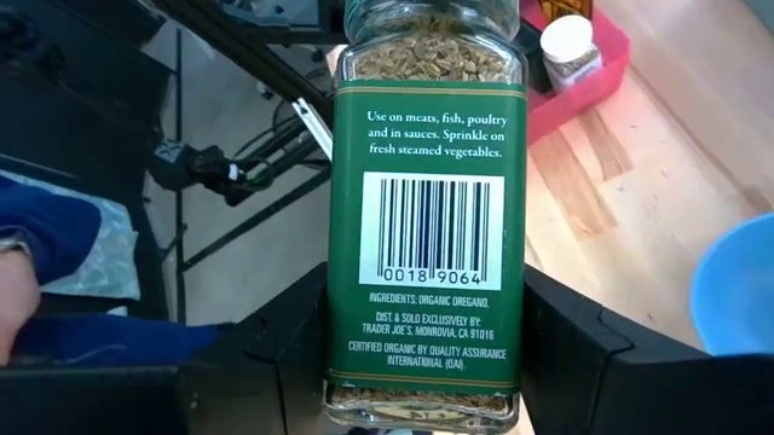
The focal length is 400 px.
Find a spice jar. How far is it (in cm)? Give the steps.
Pixel: (426, 259)
Edge pixels: (332, 211), (524, 217)
Size in the image = sqrt((524 - 332)**2 + (217 - 211)**2) = 192 px
Actual size ~ 4.0 cm
Depth = focal length * actual size / size in the image = 400 * 4.0 / 192 = 8.3 cm
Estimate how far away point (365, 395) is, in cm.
8.1
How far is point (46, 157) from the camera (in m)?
2.243
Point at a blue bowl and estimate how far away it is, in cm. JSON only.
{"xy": [732, 290], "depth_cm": 32.9}
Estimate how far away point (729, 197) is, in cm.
36.2
